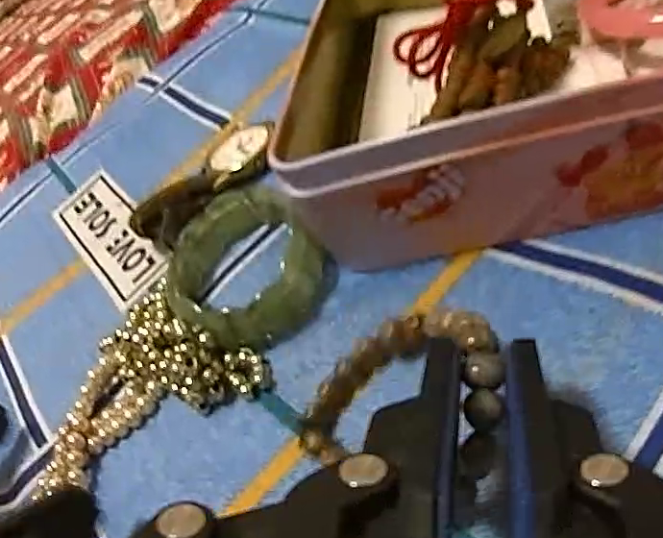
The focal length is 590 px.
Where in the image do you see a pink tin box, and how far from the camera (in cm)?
[635,169], 14.2 cm

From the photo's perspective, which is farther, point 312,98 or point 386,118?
point 386,118

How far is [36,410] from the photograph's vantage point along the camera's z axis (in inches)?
8.63

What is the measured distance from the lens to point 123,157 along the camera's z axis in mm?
308

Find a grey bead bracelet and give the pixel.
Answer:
(395, 361)

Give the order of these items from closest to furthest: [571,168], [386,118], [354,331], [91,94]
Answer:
[571,168], [354,331], [386,118], [91,94]

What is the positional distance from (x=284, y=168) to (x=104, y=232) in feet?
0.498

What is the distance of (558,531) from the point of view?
69mm

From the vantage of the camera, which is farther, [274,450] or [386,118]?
[386,118]

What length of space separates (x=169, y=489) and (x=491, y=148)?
13.9cm

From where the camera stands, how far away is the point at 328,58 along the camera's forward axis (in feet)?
0.732

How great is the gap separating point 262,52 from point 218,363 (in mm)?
202

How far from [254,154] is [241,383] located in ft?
0.366

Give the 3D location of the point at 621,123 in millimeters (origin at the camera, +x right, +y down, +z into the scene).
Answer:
(72, -36, 132)

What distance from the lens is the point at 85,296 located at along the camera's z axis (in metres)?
0.253

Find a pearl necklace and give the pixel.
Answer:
(145,380)

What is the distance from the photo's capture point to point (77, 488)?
157mm

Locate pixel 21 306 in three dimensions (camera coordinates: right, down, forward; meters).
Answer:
(-0.155, 0.022, 0.263)

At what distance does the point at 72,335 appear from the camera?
9.43 inches

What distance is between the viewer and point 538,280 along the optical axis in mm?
159

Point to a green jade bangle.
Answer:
(251, 265)

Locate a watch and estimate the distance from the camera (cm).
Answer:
(222, 164), 25.7 cm
